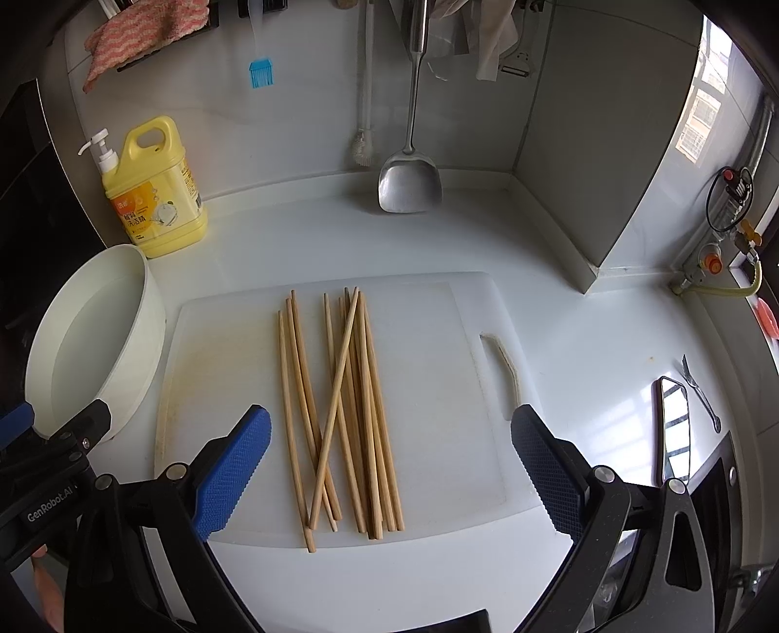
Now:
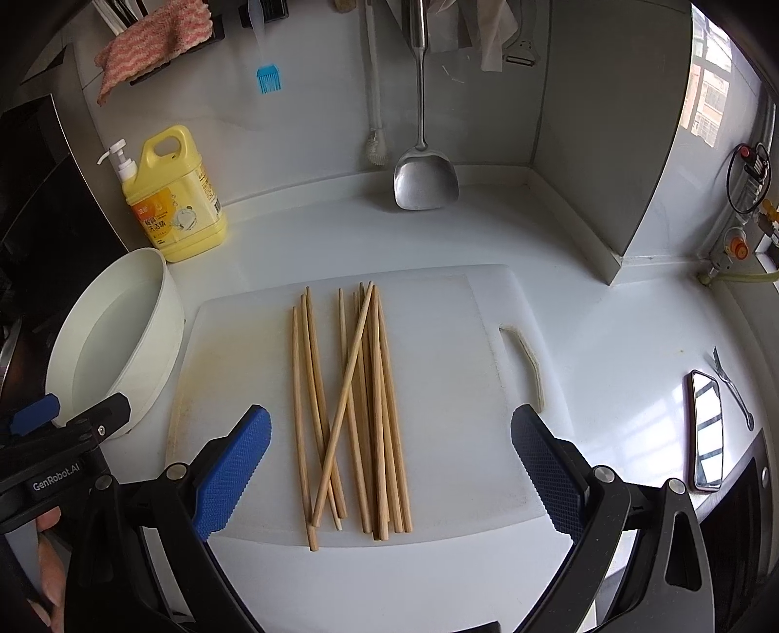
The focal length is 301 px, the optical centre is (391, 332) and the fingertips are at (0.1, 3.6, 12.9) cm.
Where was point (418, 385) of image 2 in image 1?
[404, 391]
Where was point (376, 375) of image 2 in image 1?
[364, 381]
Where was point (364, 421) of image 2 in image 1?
[354, 427]
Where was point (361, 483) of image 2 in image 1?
[354, 486]
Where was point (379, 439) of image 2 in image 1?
[369, 444]
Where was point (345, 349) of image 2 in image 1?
[333, 355]
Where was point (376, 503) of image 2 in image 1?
[369, 504]
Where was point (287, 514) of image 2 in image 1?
[282, 518]
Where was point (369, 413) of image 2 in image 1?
[359, 419]
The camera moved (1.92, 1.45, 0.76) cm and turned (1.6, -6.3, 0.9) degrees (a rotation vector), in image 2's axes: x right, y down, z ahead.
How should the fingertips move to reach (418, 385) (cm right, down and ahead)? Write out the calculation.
In image 1: (404, 391)
Lens distortion: small
With the camera's turn undone = (404, 391) rotated by (-1.6, 6.3, -0.9) degrees = (439, 400)
Shift in x = 439 - 418 = 21 px
Pixels from centre = 439 - 391 = 48 px
Depth = (focal length * move right - pixels from centre * move ahead) / shift = (301 * 1.92 - 48 * 0.76) / 21 = (577.92 - 36.48) / 21 = 541.44 / 21 = 25.8 cm
Right of the camera ≈ 2.3 cm
Down from the camera ≈ 4.7 cm
Offset = (right, down, depth) - fingertips = (2.3, 4.7, 25.8) - (0.1, 3.6, 12.9) = (2.2, 1.1, 12.9) cm
Between the fingers? no
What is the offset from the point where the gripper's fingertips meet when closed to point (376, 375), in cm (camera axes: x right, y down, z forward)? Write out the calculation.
In image 1: (364, 381)
Lens distortion: small
With the camera's turn undone = (364, 381) rotated by (-1.6, 6.3, -0.9) degrees = (398, 390)
Shift in x = 398 - 376 = 22 px
Pixels from centre = 398 - 391 = 7 px
Depth = (focal length * move right - pixels from centre * move ahead) / shift = (301 * 1.92 - 7 * 0.76) / 22 = (577.92 - 5.32) / 22 = 572.6 / 22 = 26.0 cm
Right of the camera = (x - centre x) * depth / focal length = (376 - 391) * 26.0 / 301 = -1.3 cm
Down from the camera = (y - centre y) * depth / focal length = (375 - 332) * 26.0 / 301 = 3.7 cm
Offset = (right, down, depth) - fingertips = (-1.3, 3.7, 26.0) - (0.1, 3.6, 12.9) = (-1.4, 0.1, 13.1) cm
Between the fingers? no
